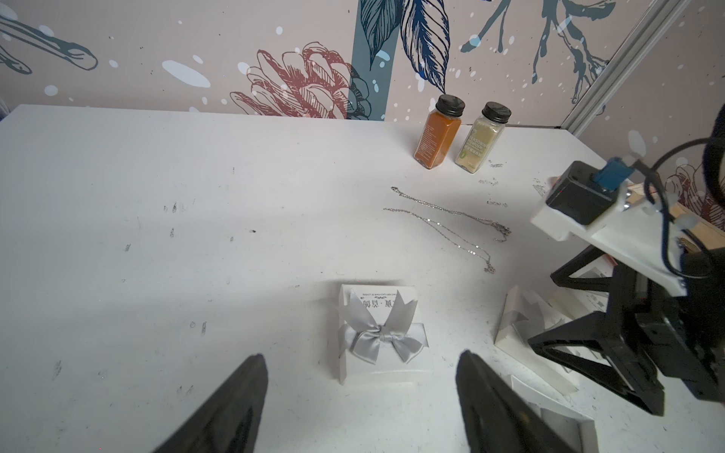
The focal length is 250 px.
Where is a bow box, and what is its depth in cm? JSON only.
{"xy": [386, 354], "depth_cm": 20.7}
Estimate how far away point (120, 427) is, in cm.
18.0
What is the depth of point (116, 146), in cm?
35.3
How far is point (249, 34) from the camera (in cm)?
40.8
